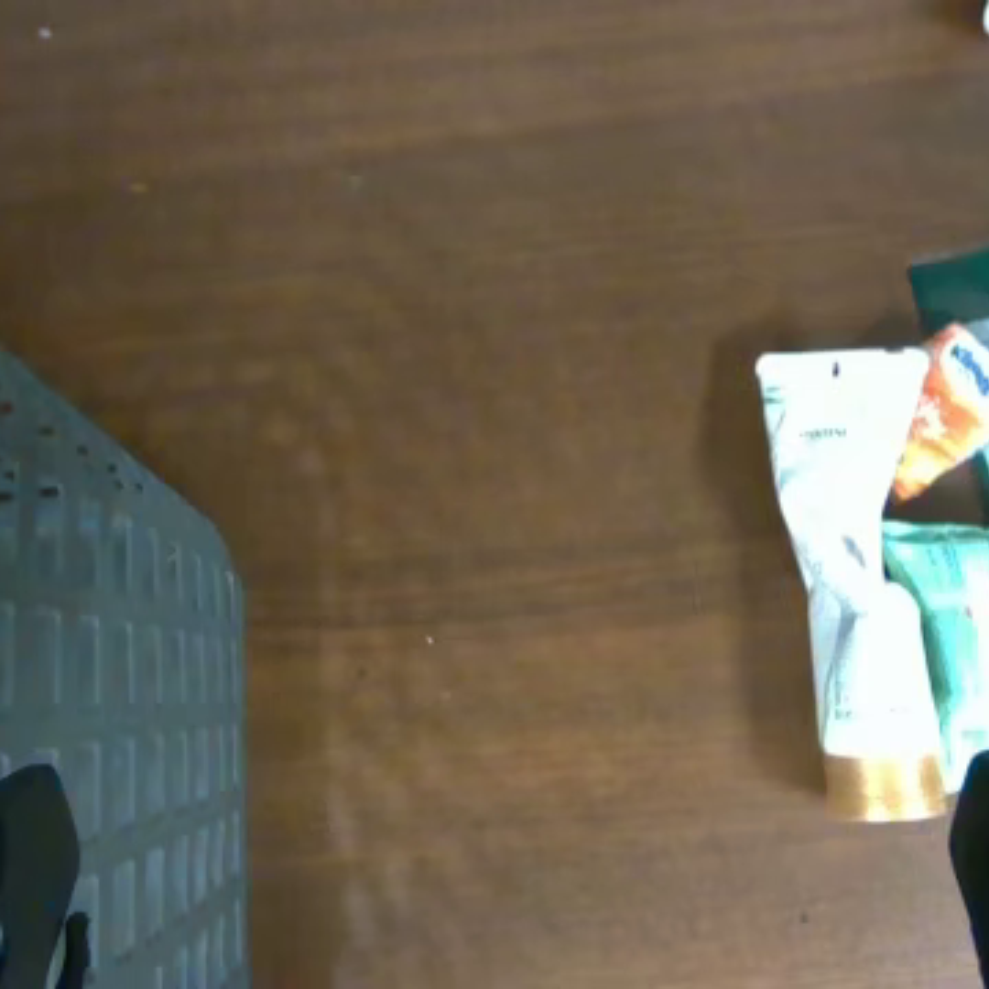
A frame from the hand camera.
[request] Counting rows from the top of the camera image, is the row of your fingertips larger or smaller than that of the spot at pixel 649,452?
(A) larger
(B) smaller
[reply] (A) larger
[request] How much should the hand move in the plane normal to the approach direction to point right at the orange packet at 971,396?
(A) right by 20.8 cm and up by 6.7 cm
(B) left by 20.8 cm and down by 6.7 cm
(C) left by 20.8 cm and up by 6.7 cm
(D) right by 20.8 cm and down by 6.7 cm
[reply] (D) right by 20.8 cm and down by 6.7 cm
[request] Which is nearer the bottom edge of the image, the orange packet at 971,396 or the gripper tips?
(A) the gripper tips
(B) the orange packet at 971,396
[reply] (A) the gripper tips
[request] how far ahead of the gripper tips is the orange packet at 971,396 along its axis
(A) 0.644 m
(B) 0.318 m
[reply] (B) 0.318 m
